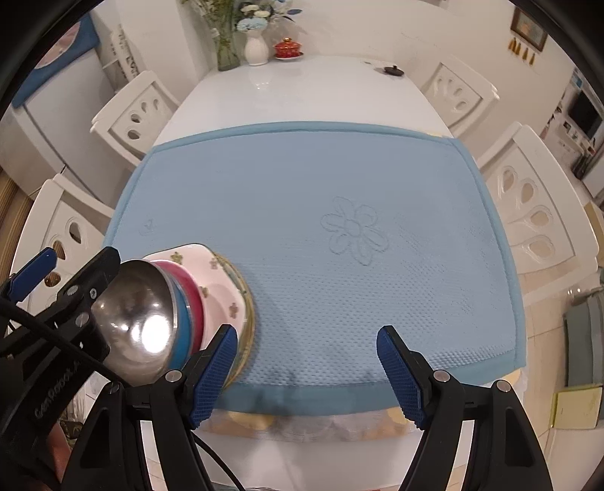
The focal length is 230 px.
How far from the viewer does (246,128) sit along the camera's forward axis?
0.443 m

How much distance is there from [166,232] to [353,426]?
0.390 m

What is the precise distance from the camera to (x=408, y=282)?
0.937 ft

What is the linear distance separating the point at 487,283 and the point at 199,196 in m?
0.492

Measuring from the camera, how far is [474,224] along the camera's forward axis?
1.063 feet

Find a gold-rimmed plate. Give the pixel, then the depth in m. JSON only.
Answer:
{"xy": [242, 287], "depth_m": 0.258}

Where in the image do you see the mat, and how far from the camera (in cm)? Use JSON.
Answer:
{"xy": [321, 227], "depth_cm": 32.8}

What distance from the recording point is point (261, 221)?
336 mm

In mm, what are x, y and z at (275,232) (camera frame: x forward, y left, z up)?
(327, 37, 19)

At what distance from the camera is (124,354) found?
16.2 cm

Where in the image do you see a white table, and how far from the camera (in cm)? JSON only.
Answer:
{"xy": [302, 87], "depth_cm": 56.3}

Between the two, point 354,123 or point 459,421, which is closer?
point 459,421

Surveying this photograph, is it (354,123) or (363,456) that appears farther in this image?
(354,123)

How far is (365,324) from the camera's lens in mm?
263

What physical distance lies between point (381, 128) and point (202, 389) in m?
0.520

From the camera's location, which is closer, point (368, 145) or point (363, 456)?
point (363, 456)

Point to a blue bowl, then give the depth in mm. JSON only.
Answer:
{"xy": [185, 321], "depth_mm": 165}

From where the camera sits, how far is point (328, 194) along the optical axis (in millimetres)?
355

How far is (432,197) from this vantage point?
35.0 cm

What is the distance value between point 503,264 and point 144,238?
2.011ft

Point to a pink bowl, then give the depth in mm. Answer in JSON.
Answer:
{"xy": [191, 289], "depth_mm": 193}

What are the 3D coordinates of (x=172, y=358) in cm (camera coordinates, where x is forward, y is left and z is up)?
(14.9, 10.4, -8.7)
